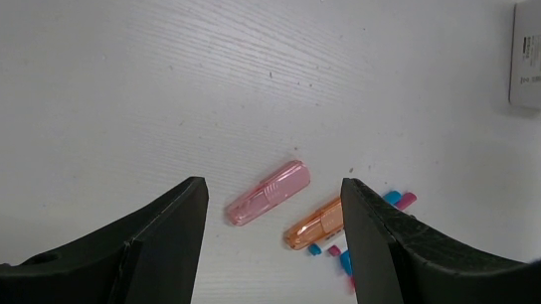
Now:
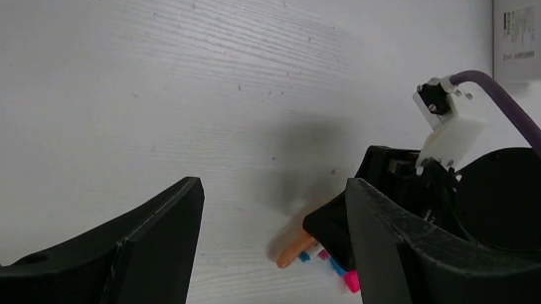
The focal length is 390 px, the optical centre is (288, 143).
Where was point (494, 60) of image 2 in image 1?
[511, 82]
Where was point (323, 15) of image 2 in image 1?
[356, 16]
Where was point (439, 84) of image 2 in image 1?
moved
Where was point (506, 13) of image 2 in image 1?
[526, 37]
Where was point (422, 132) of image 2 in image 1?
[438, 143]
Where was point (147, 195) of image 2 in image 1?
[171, 167]
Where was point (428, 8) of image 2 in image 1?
[453, 23]
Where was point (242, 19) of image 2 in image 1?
[279, 8]
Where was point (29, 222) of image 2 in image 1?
[53, 178]
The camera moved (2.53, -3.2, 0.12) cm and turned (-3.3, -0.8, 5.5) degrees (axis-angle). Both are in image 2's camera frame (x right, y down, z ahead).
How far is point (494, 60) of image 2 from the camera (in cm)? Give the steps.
In image 1: (511, 82)
Lens distortion: small
Corrected for the turn = (511, 82) rotated by (3.3, 0.8, -5.5) degrees = (513, 36)
Parallax in y = 36 - 60 = -24 px
Pixels from centre = 36 - 143 = -107 px
Depth = (focal length * move down - pixels from centre * move ahead) / parallax = (390 * (-3.2) - (-107) * 0.12) / (-24) = (-1248 - (-12.84)) / (-24) = -1235.16 / (-24) = 51.5 cm
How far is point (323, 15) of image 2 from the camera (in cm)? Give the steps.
In image 1: (356, 16)
Lens distortion: small
Corrected for the turn = (356, 16) rotated by (3.3, 0.8, -5.5) degrees = (349, -16)
Parallax in y = -16 - 15 = -31 px
Pixels from centre = -16 - 143 = -159 px
Depth = (focal length * move down - pixels from centre * move ahead) / parallax = (390 * (-3.2) - (-159) * 0.12) / (-31) = (-1248 - (-19.08)) / (-31) = -1228.92 / (-31) = 39.6 cm
